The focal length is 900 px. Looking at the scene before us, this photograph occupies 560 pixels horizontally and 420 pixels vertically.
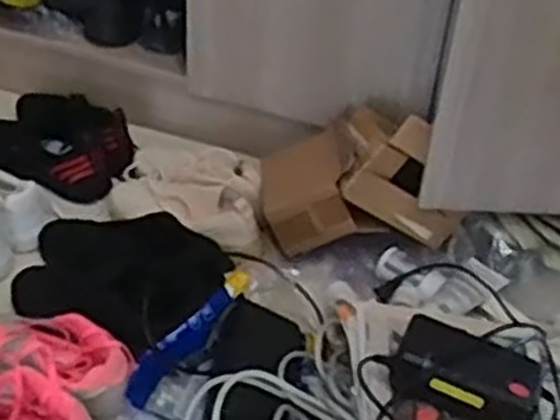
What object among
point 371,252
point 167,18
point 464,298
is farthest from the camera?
point 167,18

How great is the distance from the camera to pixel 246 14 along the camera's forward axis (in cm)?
130.5

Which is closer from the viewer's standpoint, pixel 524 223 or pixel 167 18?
pixel 524 223

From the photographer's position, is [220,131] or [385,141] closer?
[385,141]

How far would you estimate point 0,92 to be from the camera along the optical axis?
1.512m

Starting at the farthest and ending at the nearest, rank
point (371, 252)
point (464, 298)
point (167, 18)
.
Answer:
point (167, 18) → point (371, 252) → point (464, 298)

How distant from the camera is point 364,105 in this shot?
4.283ft

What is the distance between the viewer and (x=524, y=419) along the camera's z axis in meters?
0.918

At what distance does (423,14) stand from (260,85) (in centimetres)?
28.2

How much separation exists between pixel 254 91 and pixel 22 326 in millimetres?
499

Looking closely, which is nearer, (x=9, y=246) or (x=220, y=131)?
(x=9, y=246)

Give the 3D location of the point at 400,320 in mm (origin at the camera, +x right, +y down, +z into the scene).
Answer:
(139, 127, 1030)

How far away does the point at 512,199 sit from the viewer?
1.379 m

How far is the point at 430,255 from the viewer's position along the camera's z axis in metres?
1.275

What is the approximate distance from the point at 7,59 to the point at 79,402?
0.755 meters

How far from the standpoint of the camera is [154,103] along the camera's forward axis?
4.769ft

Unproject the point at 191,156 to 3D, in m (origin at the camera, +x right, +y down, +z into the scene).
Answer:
(-0.130, -0.079, 1.320)

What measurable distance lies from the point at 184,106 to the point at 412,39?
0.392 meters

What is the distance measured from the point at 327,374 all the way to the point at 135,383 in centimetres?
22.3

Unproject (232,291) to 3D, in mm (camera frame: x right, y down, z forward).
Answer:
(-58, 99, 1101)

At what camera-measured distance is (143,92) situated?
1.459 meters

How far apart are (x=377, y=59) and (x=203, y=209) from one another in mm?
333

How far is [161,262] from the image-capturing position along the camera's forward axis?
1195 millimetres
